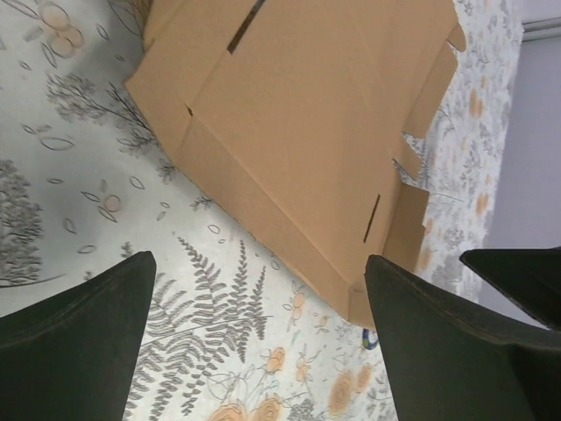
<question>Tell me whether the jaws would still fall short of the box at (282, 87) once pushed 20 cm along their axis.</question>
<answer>No</answer>
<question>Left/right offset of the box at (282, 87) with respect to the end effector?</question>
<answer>Right 0.011 m</answer>
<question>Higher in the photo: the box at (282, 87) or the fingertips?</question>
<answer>The box at (282, 87)</answer>
